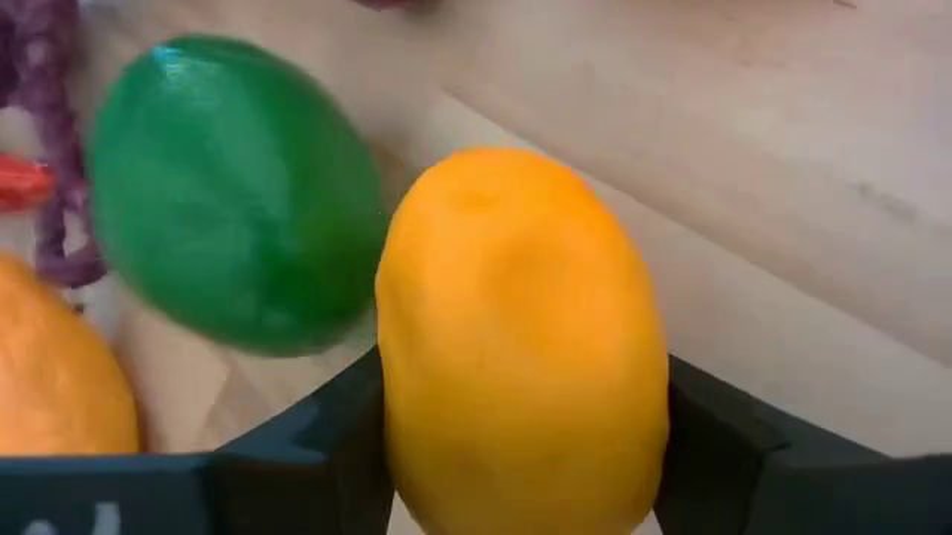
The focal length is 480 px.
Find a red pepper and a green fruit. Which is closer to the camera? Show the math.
Red pepper: pixel (24, 176), depth ≈ 21.9 cm
Green fruit: pixel (240, 217), depth ≈ 9.7 cm
Compare the depths: 9.7 < 21.9
Closer to the camera: green fruit
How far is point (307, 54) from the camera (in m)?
0.173
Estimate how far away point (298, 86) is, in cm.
11.1
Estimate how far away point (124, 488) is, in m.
0.035
